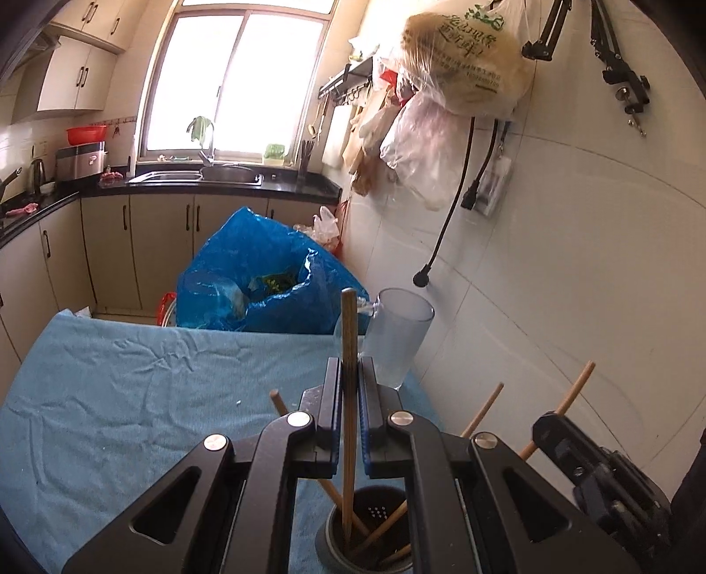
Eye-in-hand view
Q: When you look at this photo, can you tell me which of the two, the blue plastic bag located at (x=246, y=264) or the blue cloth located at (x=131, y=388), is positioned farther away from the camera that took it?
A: the blue plastic bag
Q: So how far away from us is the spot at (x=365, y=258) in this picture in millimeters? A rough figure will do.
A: 954 mm
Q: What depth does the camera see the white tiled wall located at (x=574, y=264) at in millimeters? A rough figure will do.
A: 278 mm
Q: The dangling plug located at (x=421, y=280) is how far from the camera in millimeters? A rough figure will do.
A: 591 mm
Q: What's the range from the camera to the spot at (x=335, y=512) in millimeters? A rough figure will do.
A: 152 mm
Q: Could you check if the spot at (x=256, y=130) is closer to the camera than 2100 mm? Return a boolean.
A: true
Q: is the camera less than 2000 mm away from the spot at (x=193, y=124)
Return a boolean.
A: true
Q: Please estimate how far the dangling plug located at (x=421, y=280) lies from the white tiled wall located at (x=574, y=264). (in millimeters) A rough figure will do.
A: 347 mm
